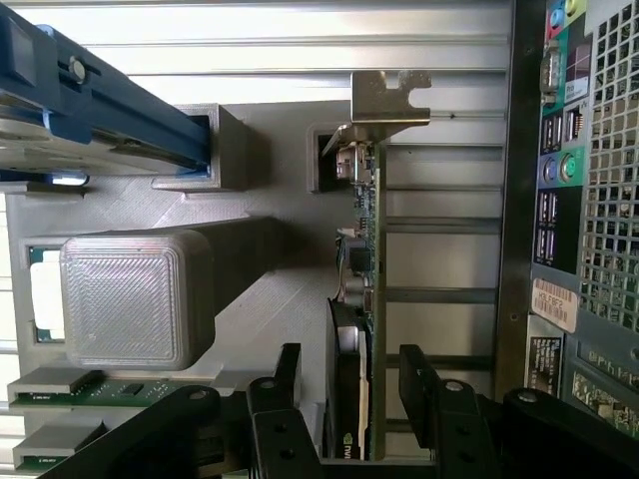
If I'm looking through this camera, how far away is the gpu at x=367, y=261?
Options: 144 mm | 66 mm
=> 144 mm
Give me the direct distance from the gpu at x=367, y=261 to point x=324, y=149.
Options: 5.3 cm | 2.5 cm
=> 5.3 cm
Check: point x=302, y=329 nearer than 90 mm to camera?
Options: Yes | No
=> No
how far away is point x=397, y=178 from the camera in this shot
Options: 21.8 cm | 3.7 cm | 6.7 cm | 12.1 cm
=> 21.8 cm
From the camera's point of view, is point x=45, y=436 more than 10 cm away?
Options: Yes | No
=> Yes
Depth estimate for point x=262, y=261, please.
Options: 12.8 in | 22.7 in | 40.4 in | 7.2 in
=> 7.2 in
